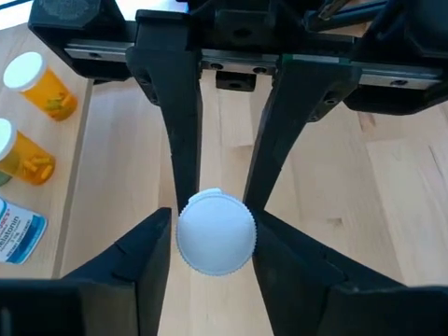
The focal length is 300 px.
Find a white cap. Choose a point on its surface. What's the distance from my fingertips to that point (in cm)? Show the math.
Where the fingertips would meet: pixel (212, 223), depth ≈ 11.0 cm
White cap: pixel (216, 229), depth ≈ 9.4 cm
Ahead = object depth − fingertip depth = 9.4 − 11.0 = -1.6 cm
Right of the fingertips ≈ 0.0 cm
Down from the fingertips ≈ -0.1 cm
Straight-line distance = √(ahead² + right² + down²) = √((-1.6)² + 0.0² + (-0.1)²) = 1.6 cm
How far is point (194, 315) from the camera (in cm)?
35.5
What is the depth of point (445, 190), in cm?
33.9
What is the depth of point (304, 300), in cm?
6.6
